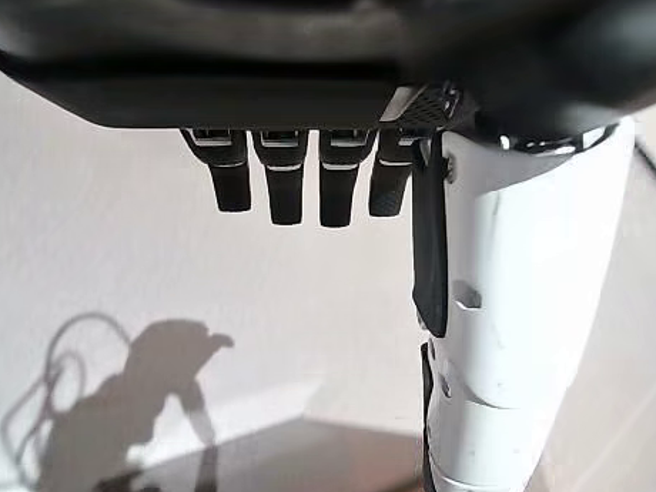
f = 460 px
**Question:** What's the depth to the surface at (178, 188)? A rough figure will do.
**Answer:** Roughly 27 inches from the viewpoint.

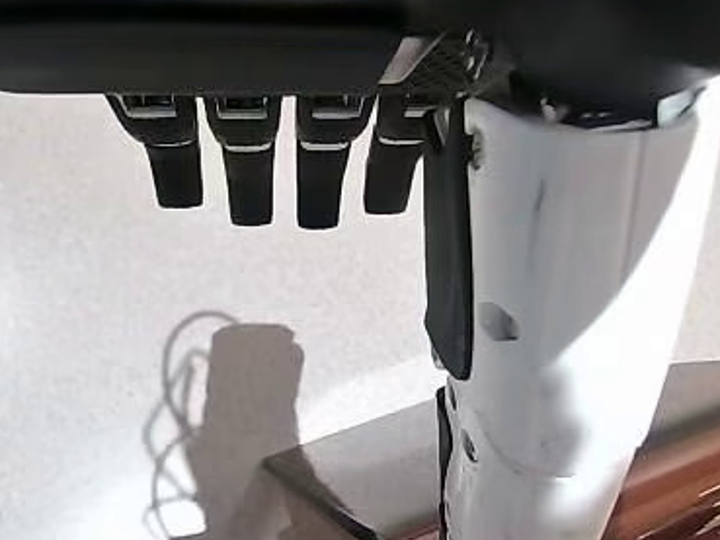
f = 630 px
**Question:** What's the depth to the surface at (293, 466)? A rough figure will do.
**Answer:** Roughly 22 inches from the viewpoint.

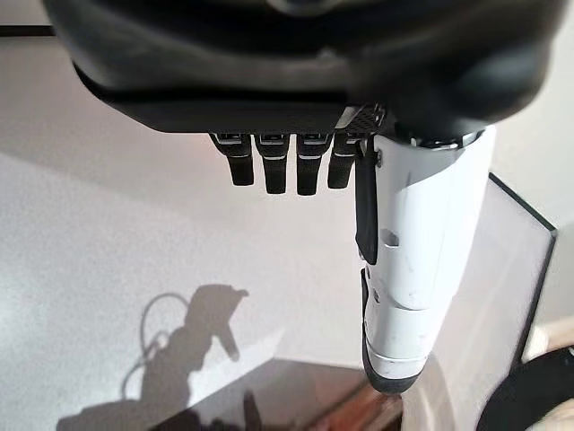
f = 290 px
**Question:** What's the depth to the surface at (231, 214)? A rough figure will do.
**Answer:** Roughly 30 inches from the viewpoint.

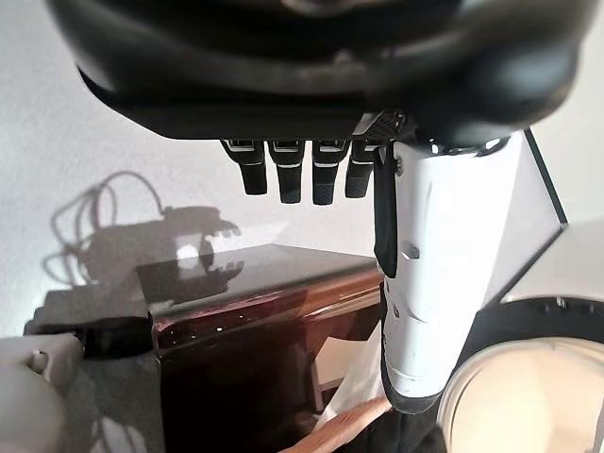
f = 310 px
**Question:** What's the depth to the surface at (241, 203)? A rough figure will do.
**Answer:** Roughly 25 inches from the viewpoint.

